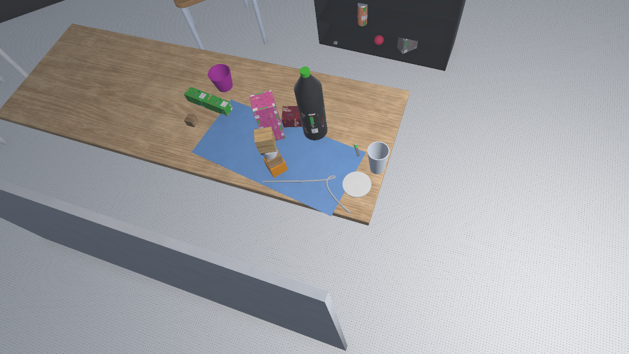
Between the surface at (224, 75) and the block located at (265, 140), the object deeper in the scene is the surface at (224, 75).
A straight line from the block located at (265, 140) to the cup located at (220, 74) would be fifty-four centimetres long.
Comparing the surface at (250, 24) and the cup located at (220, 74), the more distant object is the surface at (250, 24).
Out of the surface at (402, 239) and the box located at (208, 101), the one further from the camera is the surface at (402, 239).
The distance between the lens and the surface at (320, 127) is one hundred thirty-seven centimetres.
